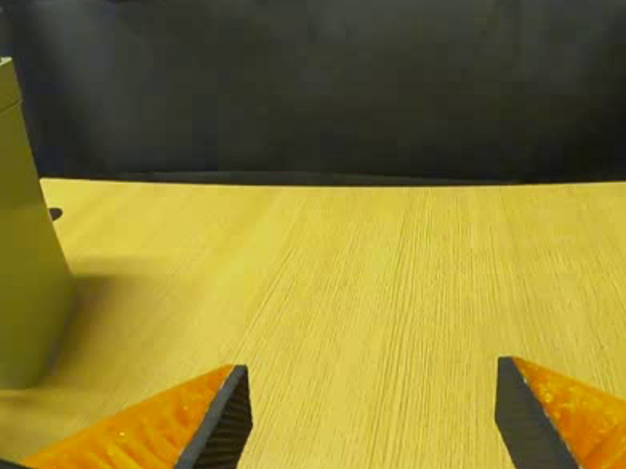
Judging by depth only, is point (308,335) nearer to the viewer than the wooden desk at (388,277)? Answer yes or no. Yes
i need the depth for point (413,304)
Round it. 46 centimetres
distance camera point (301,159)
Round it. 85 centimetres
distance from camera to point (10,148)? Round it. 39 centimetres
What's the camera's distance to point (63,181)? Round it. 86 centimetres
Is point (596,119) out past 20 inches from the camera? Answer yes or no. Yes
